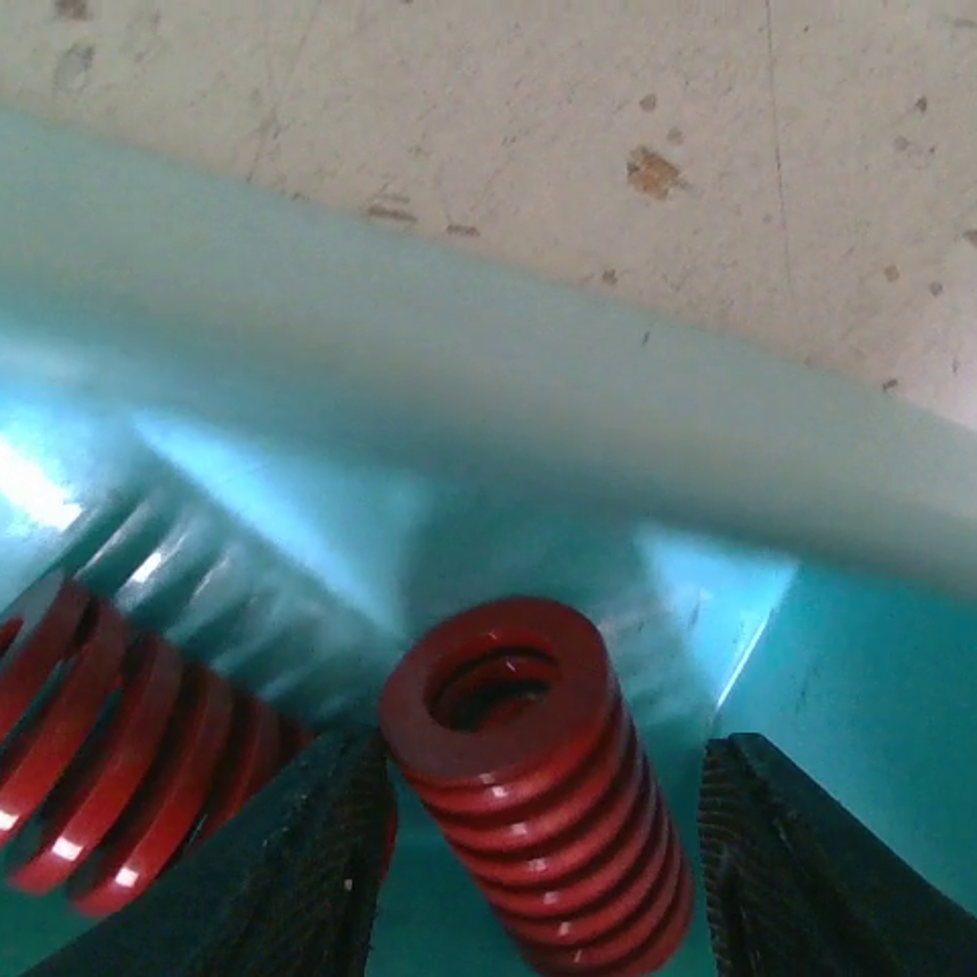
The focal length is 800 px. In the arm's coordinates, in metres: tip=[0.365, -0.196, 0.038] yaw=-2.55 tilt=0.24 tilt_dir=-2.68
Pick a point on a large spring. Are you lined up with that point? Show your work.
Large spring: at (509, 733)
Spot straight below the gripper: (554, 777)
Offset right in the picture ≈ -0.006 m
Offset up in the picture ≈ 0.010 m
Picture right, in the arm's axes = (cos(yaw), sin(yaw)) = (cos(-2.55), sin(-2.55)) = (-0.830, -0.558)
Picture up, in the arm's axes = (-sin(yaw), cos(yaw)) = (0.558, -0.830)
Move = offset right × picture right + offset up × picture up = -0.006 × (-0.830, -0.558) + 0.010 × (0.558, -0.830) = (0.011, -0.005) m
New position = tip + move = (0.365, -0.196) + (0.011, -0.005) = (0.376, -0.201) m
Length of the move = √(0.011² + (-0.005)²) = 0.012 m
Lined up (within 0.02 m)? 0.012 < 0.02, so yes
